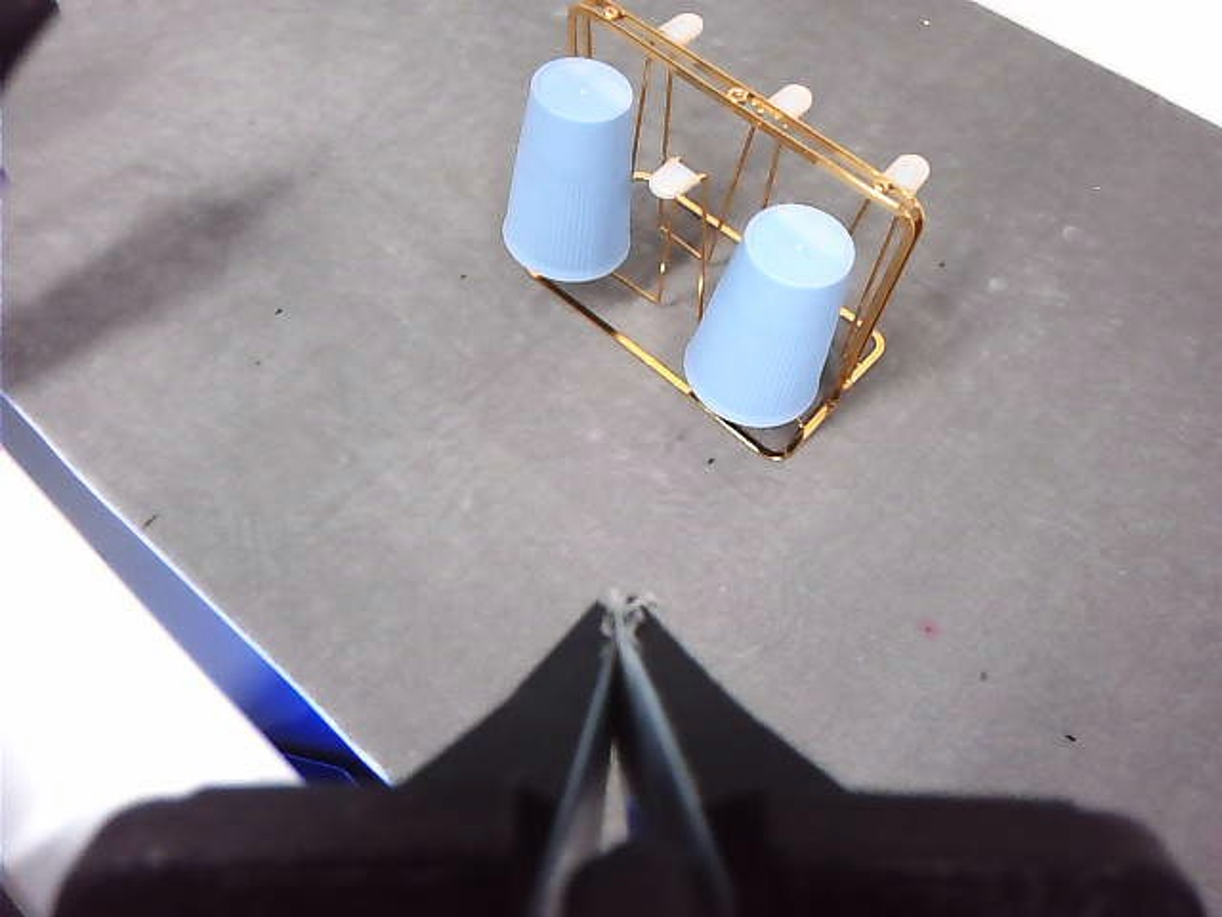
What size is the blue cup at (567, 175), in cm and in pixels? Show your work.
Physical span ~ 12.2 cm
Opposite edges: (564, 280), (572, 58)
Span in pixels = sqrt((572 - 564)**2 + (280 - 58)**2) = 222 px
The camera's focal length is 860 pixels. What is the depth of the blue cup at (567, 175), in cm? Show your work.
Depth = focal length * physical span / span in pixels = 860 * 12.2 / 222 = 47.3 cm
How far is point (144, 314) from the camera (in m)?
0.556
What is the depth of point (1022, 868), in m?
0.054
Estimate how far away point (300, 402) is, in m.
0.533
